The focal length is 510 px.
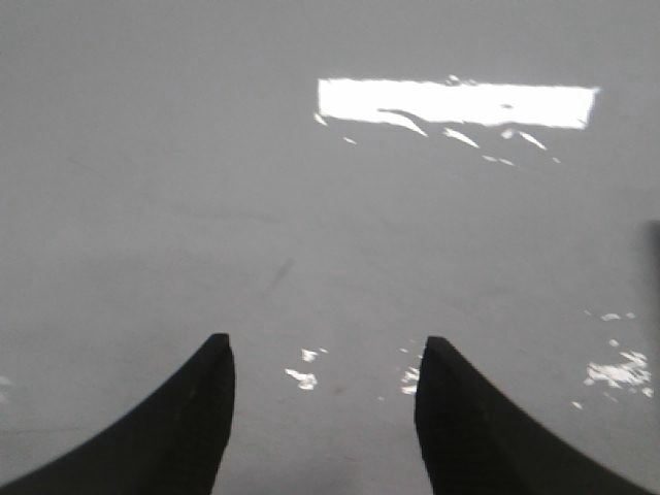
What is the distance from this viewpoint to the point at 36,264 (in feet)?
0.604

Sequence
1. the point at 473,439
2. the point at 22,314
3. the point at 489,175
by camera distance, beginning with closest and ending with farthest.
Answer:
the point at 473,439 → the point at 22,314 → the point at 489,175

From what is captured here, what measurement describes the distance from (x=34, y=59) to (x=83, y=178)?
0.173 feet

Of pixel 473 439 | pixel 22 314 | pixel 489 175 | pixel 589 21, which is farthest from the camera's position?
pixel 589 21

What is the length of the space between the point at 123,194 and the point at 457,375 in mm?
147

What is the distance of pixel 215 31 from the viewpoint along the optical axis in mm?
213

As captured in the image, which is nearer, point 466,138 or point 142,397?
point 142,397

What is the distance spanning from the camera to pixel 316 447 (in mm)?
184

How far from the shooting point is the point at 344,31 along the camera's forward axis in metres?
0.220

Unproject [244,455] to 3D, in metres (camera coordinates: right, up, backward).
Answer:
(-0.030, -0.081, -0.181)

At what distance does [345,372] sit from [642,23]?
0.688 ft

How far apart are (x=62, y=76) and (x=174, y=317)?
4.08 inches

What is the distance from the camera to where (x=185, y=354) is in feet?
0.607

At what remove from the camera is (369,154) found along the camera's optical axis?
0.684 feet

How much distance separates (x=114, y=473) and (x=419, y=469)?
14.9cm

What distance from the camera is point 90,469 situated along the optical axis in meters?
0.064

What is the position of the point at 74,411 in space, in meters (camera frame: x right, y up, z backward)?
(-0.088, -0.064, -0.177)

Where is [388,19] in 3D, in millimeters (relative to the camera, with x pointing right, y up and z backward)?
(25, 91, -224)

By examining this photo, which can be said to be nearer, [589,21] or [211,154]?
[211,154]

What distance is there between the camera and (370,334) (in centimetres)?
19.4

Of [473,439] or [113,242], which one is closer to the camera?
[473,439]

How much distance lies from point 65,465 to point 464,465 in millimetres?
61

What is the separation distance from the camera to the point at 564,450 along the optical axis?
0.240 feet
